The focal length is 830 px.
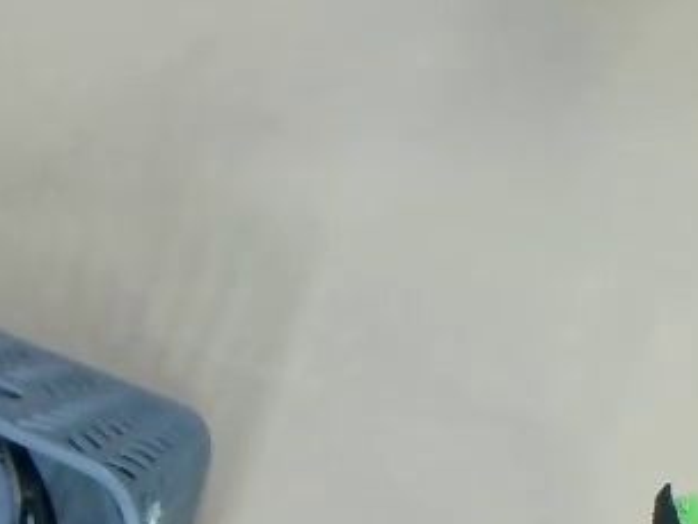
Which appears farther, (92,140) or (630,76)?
(92,140)

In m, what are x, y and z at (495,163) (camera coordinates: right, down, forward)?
(0.062, -0.043, 0.352)

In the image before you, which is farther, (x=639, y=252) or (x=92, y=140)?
(x=92, y=140)

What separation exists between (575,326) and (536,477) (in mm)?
70

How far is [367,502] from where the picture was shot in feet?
1.19

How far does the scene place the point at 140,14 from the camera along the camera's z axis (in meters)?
0.37

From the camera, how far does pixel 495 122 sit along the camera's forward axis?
1.155 feet

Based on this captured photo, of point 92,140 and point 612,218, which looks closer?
point 612,218

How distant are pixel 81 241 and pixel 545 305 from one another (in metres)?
0.21

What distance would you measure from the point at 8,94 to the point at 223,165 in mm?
117

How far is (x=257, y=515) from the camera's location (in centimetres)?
36.8

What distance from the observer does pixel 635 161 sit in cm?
34.6

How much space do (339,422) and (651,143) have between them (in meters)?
0.18

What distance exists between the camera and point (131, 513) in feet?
0.79

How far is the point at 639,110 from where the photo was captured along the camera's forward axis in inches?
13.58

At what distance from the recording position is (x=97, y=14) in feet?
1.21

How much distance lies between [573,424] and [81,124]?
26.3cm

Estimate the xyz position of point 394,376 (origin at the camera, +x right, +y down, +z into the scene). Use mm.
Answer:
(20, 50, 359)

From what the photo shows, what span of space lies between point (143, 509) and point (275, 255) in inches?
5.63

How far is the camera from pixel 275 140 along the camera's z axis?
1.189 ft

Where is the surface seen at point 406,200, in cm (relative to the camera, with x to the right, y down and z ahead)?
(2.4, -2.7, 35.7)
